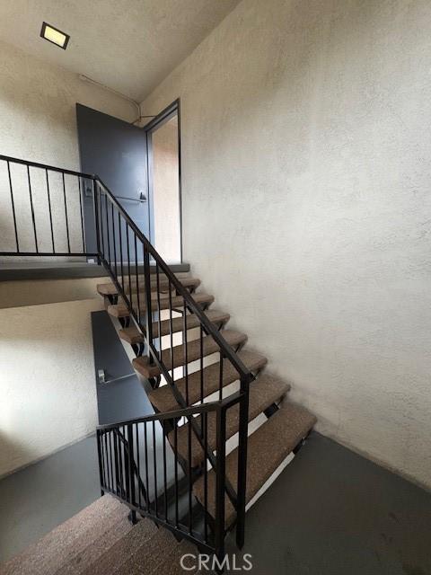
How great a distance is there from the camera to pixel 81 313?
10.6 ft

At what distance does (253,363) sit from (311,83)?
7.14ft

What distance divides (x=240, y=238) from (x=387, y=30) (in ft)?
5.11

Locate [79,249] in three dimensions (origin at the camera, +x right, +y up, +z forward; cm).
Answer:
(-180, 50, 308)

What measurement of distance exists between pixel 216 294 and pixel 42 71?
327cm

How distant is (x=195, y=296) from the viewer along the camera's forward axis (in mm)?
2547

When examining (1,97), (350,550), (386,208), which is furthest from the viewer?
(1,97)

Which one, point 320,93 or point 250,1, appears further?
point 250,1

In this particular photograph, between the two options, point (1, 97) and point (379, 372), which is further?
point (1, 97)

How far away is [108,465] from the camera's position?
2350 millimetres

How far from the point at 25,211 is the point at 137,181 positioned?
1390mm

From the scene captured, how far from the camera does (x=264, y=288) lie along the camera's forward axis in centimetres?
210

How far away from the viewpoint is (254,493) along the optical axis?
4.15 ft

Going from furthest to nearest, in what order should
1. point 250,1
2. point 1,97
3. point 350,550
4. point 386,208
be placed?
point 1,97
point 250,1
point 386,208
point 350,550

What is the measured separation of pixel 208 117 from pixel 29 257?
2631mm

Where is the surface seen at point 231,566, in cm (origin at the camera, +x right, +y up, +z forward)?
(7, -127, 106)

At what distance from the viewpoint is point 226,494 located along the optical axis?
4.01 feet

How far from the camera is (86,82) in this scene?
300 cm

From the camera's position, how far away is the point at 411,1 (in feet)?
4.15

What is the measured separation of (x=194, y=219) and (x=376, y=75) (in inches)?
73.3

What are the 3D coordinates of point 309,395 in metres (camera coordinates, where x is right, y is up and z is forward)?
(0.75, -0.86, 1.85)

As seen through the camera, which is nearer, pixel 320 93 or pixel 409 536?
pixel 409 536

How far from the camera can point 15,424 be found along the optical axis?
9.18 feet
